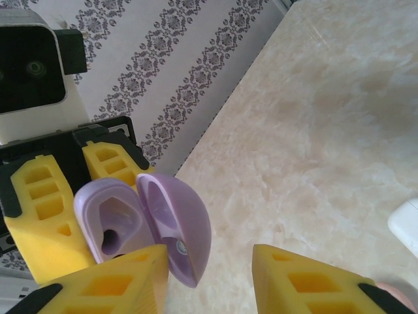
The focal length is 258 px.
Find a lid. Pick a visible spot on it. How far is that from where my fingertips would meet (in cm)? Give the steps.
Where the fingertips would meet: at (210, 256), depth ≈ 9.3 cm
Lid: at (178, 229), depth ≈ 8.9 cm
Forward = object depth - fingertip depth = 8.9 - 9.3 = -0.4 cm
Right of the fingertips ≈ -1.1 cm
Down from the fingertips ≈ -1.1 cm
Straight-line distance = sqrt(forward^2 + right^2 + down^2) = sqrt((-0.4)^2 + (-1.1)^2 + (-1.1)^2) = 1.6 cm
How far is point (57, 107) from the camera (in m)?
0.151
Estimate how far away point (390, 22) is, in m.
0.377
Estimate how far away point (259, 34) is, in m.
0.705
